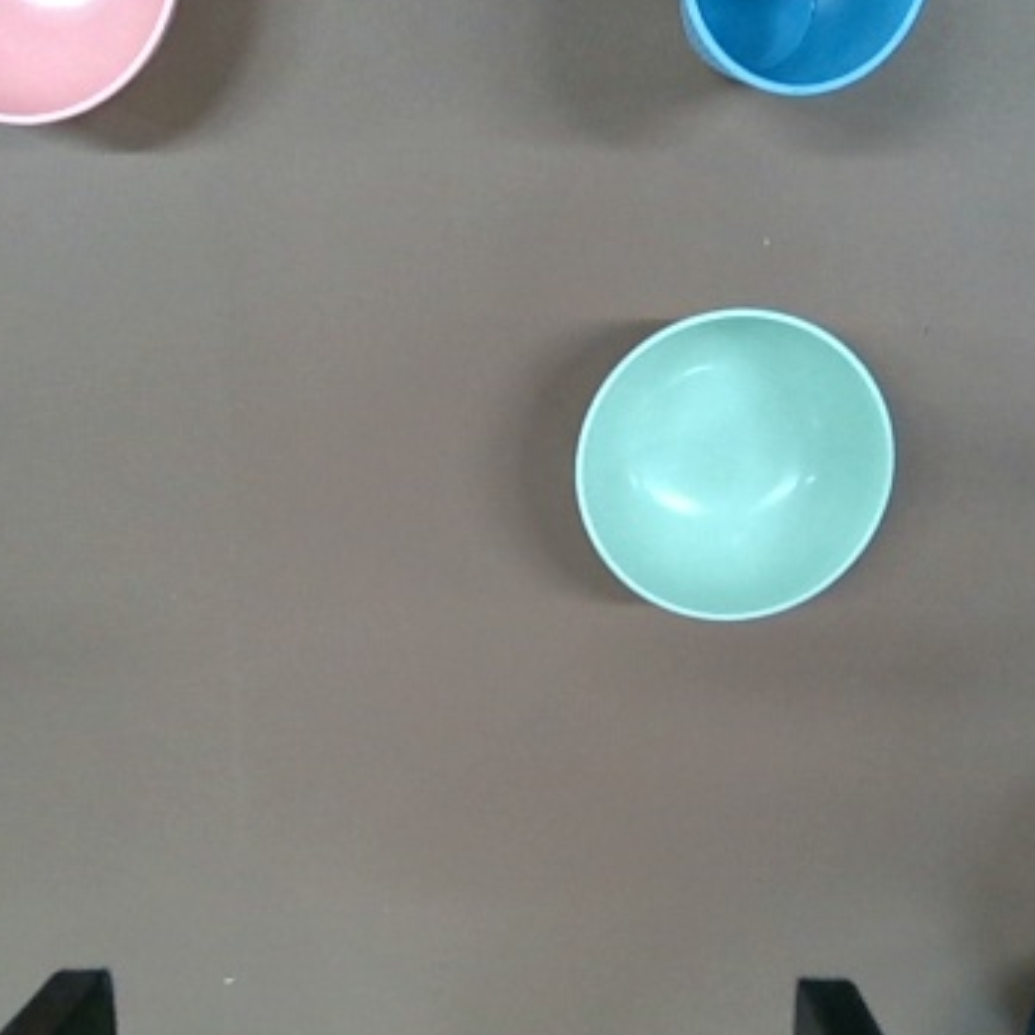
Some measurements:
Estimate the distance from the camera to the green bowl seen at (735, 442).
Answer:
537 mm
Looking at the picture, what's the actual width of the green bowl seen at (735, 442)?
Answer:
137 mm
